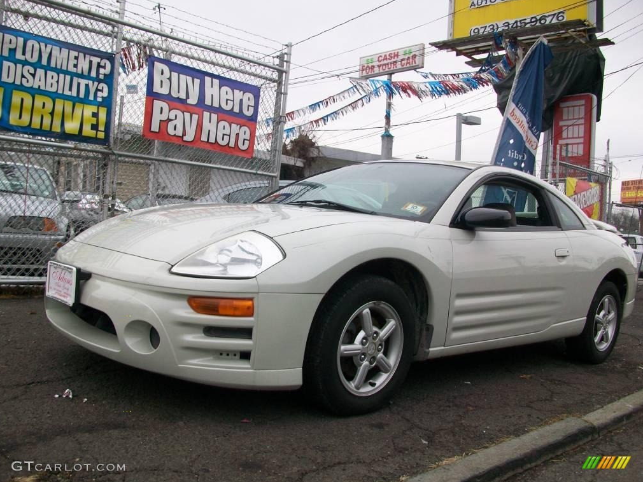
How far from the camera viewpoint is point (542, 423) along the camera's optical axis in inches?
118

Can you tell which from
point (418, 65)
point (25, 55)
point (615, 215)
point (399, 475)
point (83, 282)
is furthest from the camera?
point (418, 65)

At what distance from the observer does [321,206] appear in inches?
136

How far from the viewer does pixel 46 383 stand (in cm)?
290

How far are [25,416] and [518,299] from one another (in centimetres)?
279

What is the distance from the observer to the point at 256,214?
3.10m

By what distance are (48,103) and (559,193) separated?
4.27 meters

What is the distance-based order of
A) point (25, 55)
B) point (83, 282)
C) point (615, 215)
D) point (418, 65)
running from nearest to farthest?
1. point (83, 282)
2. point (25, 55)
3. point (615, 215)
4. point (418, 65)

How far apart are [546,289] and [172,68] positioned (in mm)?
4008

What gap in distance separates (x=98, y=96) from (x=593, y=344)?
184 inches

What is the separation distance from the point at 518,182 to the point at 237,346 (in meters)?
2.54

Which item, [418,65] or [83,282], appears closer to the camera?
[83,282]

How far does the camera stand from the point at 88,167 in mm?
5300

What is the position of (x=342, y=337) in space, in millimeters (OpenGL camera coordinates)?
(98, -459, -2681)

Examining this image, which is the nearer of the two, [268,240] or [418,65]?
[268,240]

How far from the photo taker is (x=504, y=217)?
3.25 m

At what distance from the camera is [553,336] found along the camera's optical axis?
3.97 m

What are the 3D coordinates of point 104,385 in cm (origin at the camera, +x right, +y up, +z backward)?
(-110, -73, -287)

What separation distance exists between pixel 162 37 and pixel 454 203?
142 inches

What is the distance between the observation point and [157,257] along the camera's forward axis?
260cm

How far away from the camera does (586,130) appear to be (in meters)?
13.6

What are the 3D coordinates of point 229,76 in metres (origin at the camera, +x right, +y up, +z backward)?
(-0.98, 1.76, -6.07)

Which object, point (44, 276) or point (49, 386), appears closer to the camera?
point (49, 386)
